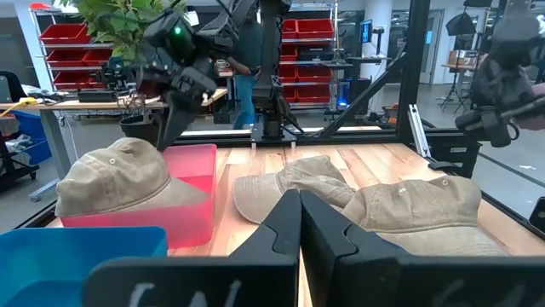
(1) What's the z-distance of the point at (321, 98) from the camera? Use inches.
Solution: roughly 202.0 in
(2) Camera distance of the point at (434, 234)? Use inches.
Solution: roughly 12.8 in
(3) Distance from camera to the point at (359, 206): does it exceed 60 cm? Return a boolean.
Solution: false
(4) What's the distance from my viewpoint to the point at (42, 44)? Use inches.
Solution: roughly 178.8 in
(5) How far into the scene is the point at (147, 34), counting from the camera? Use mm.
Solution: roughly 472 mm
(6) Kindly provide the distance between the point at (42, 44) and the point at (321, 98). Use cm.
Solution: roughly 484.2 cm
